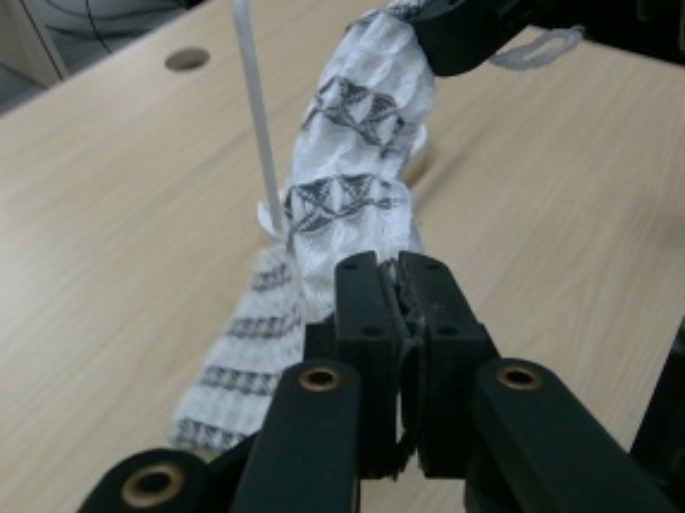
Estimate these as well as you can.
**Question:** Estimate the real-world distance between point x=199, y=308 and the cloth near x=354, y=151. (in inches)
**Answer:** 9.2 in

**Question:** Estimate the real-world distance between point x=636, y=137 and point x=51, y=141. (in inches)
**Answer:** 20.5 in

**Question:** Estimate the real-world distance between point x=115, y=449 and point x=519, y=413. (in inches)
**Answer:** 11.3 in

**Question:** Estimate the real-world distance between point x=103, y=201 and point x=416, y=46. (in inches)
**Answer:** 13.8 in

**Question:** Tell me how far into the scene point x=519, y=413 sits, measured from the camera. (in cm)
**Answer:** 6.3 cm

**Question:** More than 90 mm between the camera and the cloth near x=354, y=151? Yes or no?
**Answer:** yes

